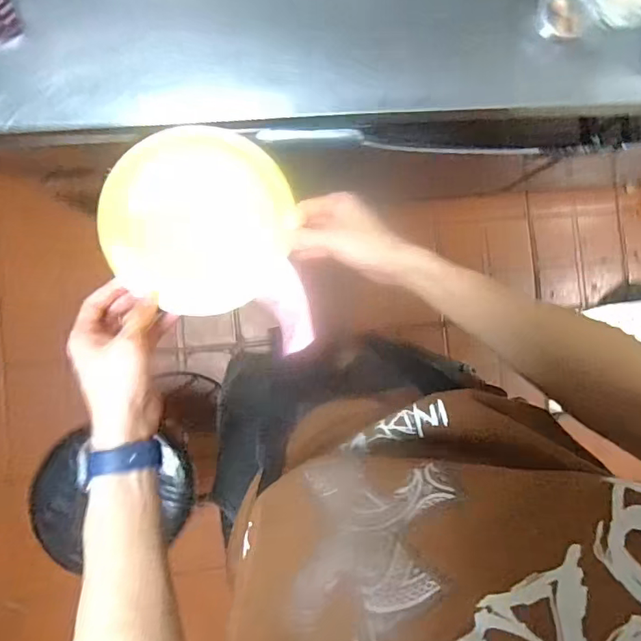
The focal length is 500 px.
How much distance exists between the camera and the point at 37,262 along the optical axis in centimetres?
158.3

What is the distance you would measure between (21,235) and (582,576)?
5.416ft

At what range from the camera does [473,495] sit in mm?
288

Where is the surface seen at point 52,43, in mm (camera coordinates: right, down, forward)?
(-339, -360, 658)

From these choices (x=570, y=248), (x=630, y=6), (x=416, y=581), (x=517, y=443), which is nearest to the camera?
(x=416, y=581)

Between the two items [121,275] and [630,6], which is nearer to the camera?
[121,275]

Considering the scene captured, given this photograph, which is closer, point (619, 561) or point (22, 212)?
point (619, 561)

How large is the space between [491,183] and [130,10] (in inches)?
41.48

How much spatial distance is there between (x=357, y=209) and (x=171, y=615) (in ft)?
1.20

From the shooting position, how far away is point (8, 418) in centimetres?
163.1

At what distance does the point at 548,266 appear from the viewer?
57.22 inches

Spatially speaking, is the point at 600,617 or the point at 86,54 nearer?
the point at 600,617

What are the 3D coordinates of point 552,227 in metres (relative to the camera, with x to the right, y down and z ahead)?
(0.708, -0.288, 1.429)

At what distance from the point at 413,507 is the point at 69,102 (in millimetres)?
666

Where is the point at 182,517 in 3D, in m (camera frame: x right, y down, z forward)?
(-0.252, 0.365, 1.018)

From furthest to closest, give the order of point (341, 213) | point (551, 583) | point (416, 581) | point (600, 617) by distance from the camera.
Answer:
point (341, 213) > point (416, 581) > point (551, 583) > point (600, 617)

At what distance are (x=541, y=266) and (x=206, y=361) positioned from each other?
1029 mm

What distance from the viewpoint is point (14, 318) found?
5.225 feet

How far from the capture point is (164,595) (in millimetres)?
416

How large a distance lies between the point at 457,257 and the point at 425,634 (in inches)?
53.42

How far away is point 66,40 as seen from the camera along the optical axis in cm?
66.2

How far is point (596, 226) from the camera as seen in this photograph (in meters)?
1.44

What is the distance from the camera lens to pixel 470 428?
1.247ft
